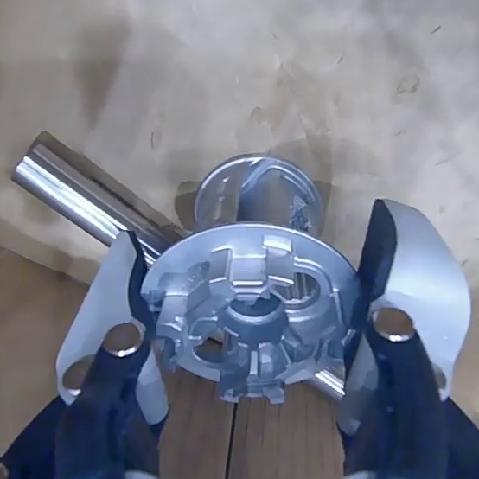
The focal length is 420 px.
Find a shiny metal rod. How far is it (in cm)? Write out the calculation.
Location: (53, 174)
Edges: (80, 227), (109, 186)
Span in the image = sqrt((109 - 80)**2 + (227 - 186)**2) = 50 px
Actual span ~ 1.7 cm
Distance from the camera = focal length * actual span / span in the image = 420 * 1.7 / 50 = 14.3 cm
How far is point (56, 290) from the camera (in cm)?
17.3
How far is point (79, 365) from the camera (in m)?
0.08
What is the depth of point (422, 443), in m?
0.07
